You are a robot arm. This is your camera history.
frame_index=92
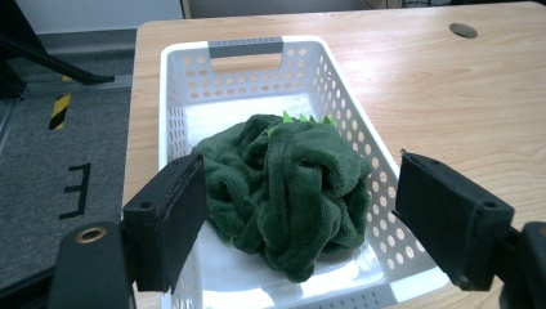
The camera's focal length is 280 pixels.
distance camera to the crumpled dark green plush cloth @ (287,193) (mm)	184
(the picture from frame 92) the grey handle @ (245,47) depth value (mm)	293
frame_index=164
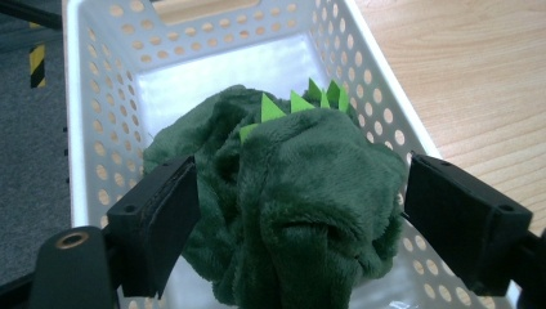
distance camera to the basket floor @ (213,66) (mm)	241
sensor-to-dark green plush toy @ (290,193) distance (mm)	95
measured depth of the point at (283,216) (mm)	92
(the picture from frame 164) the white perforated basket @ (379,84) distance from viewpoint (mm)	158
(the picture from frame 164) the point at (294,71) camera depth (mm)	237
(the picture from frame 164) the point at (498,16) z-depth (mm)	260
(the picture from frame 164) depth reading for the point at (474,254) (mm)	69
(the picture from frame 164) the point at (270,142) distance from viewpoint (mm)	119
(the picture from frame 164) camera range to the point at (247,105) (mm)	158
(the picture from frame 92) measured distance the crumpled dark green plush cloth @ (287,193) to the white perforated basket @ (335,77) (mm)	149
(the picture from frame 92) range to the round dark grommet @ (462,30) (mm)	492
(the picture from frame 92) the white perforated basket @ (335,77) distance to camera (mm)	279
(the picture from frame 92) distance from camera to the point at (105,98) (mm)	1146
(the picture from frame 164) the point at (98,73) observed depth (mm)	175
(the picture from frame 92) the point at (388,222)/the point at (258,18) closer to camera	point at (388,222)
